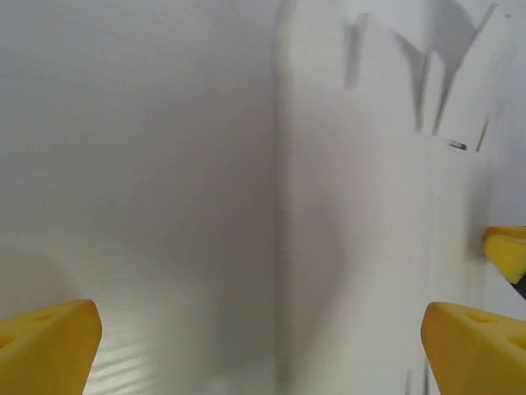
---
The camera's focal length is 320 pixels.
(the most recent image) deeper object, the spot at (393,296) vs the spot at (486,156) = spot at (486,156)
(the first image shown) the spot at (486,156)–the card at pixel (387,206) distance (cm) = 20.0
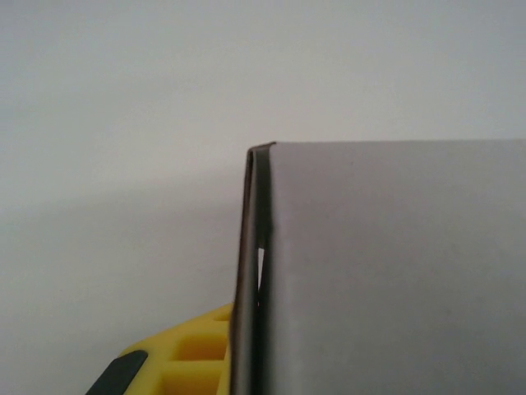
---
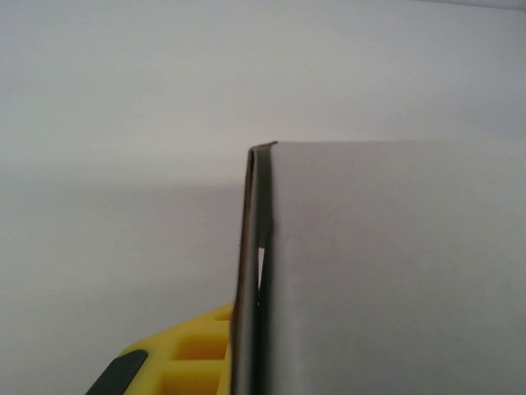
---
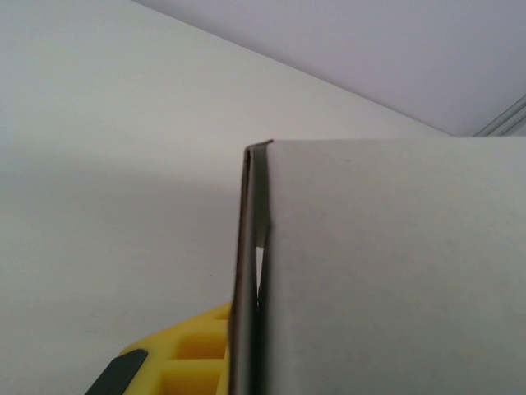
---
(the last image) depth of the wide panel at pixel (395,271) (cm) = 6.3
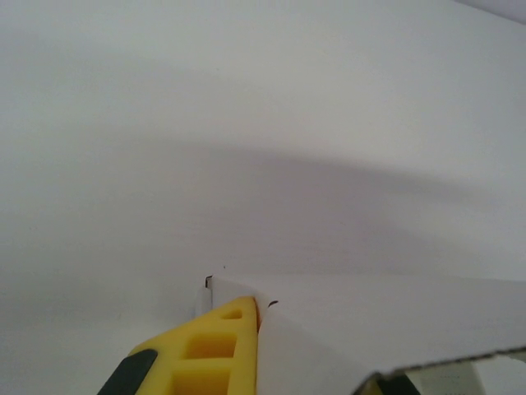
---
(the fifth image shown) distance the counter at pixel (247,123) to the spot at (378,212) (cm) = 12.9
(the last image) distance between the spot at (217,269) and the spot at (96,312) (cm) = 7.2
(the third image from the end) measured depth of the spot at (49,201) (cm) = 19.6
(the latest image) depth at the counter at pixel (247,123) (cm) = 25.5
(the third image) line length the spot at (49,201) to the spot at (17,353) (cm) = 8.6
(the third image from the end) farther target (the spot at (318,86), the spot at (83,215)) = spot at (318,86)
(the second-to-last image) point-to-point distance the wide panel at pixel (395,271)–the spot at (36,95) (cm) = 30.9
